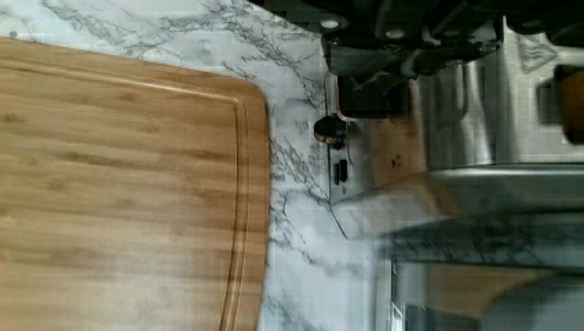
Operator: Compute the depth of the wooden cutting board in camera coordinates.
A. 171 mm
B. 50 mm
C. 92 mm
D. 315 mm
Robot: D
